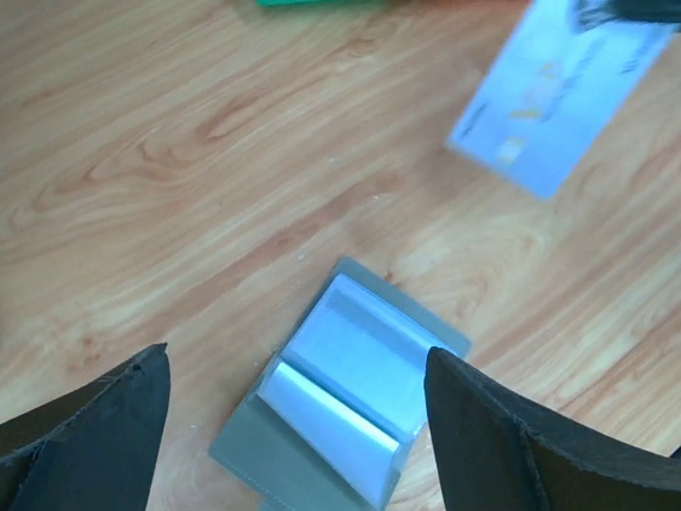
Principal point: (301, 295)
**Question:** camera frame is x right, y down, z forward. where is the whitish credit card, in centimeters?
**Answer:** (11.0, -9.3, 21.4)

